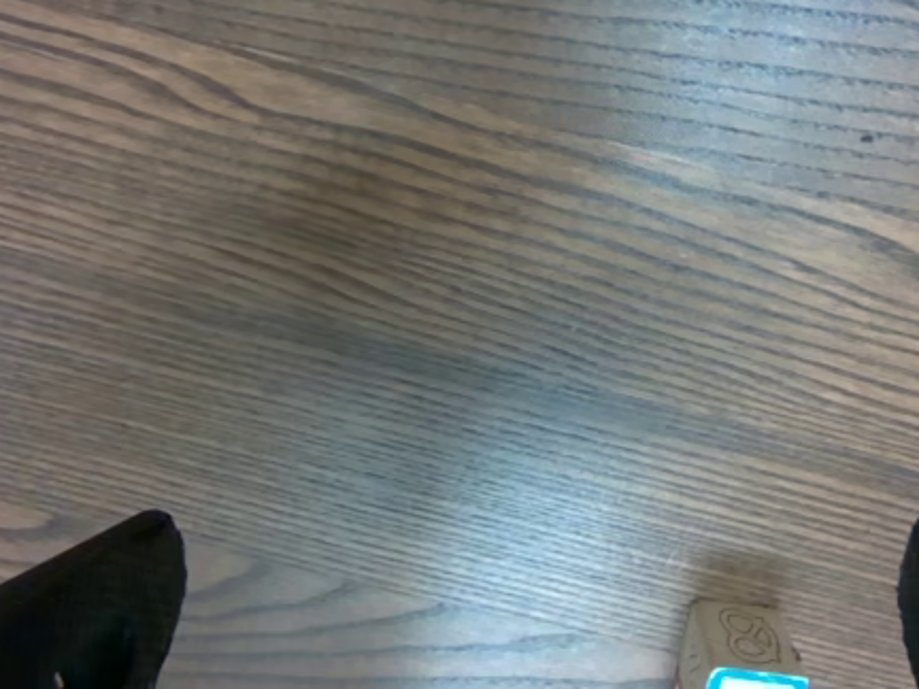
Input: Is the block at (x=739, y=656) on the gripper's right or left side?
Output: Going by the photo, right.
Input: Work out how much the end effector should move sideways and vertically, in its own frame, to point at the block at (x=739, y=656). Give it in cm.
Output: It's 6.6 centimeters right and 12.3 centimeters down in the gripper's frame.
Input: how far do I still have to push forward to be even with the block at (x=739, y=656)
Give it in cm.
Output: Approximately 7.7 centimeters.
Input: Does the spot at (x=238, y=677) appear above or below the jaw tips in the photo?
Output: The spot at (x=238, y=677) appears below the jaw tips in the photo.
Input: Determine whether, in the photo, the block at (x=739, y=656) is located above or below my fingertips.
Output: The block at (x=739, y=656) appears below the fingertips in the photo.
